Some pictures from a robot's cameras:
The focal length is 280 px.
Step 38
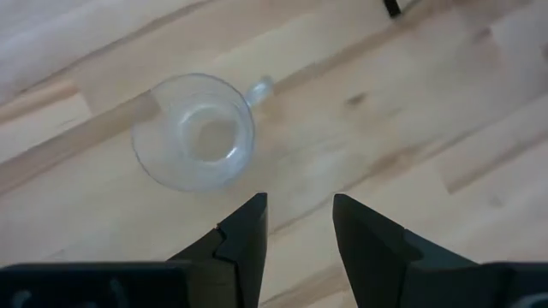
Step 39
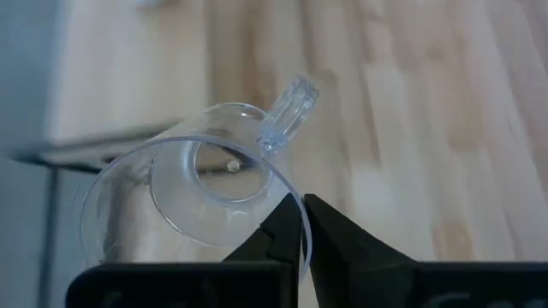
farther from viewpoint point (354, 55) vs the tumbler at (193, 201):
Point (354, 55)
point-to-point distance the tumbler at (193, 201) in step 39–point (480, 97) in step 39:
400 mm
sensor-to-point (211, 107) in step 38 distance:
272 mm
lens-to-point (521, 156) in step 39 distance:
349 mm
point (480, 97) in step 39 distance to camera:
372 mm
